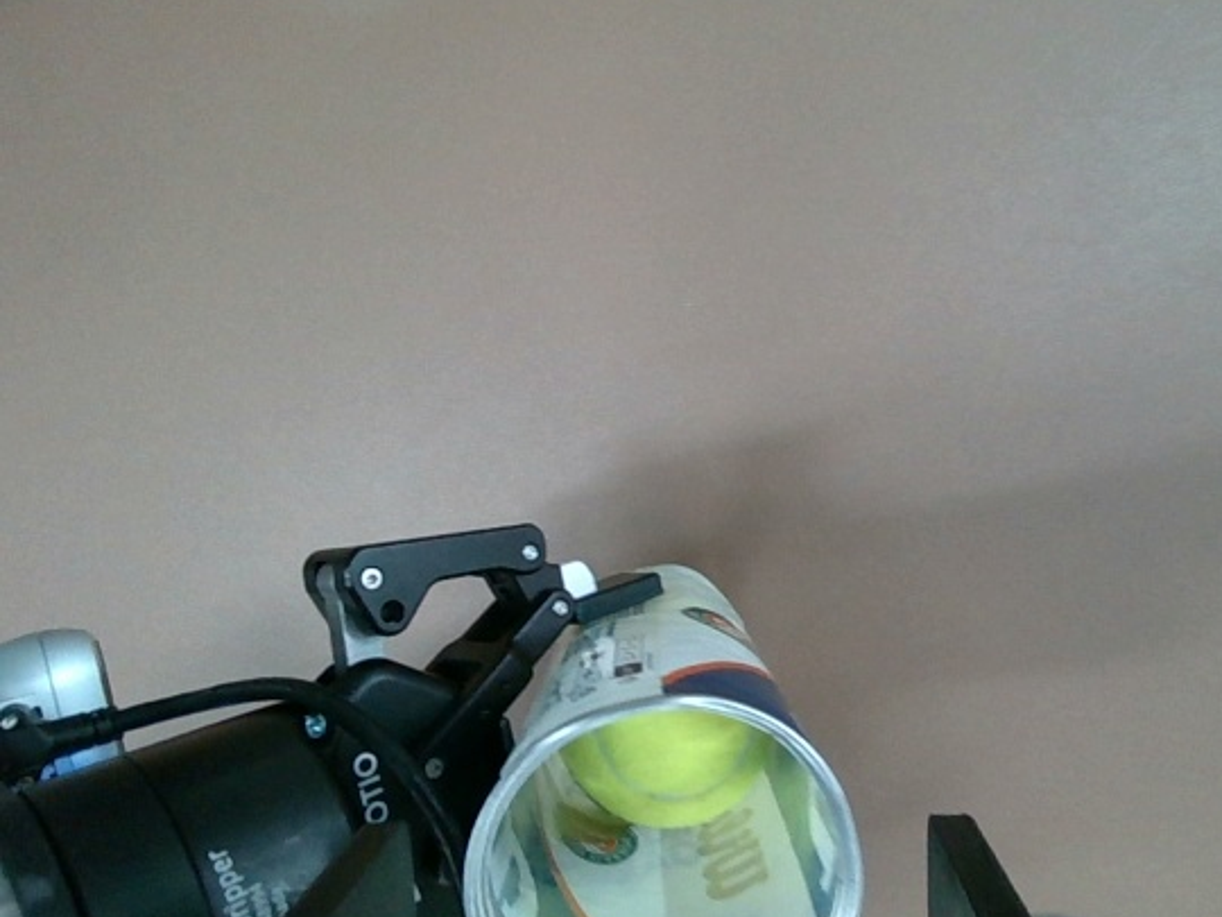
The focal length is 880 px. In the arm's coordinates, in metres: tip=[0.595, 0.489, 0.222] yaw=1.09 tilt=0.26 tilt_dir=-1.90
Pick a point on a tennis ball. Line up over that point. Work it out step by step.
Tennis ball: at (661, 761)
Spot straight below the gripper: (740, 722)
Offset right in the image: about -0.021 m
Offset up in the image: about -0.013 m
Image right, in the arm's axes = (cos(yaw), sin(yaw)) = (cos(1.09), sin(1.09)) = (0.462, 0.887)
Image up, in the arm's axes = (-sin(yaw), cos(yaw)) = (-0.887, 0.462)
Move = offset right * image right + offset up * image up = -0.021 * (0.462, 0.887) + (-0.013) * (-0.887, 0.462) = (0.002, -0.025) m
Goal = tip + move = (0.595, 0.489) + (0.002, -0.025) = (0.597, 0.464) m
Distance to move = sqrt(0.002^2 + (-0.025)^2) = 0.025 m
Lined up before the move (within 0.02 m)? 0.025 >= 0.02, so no
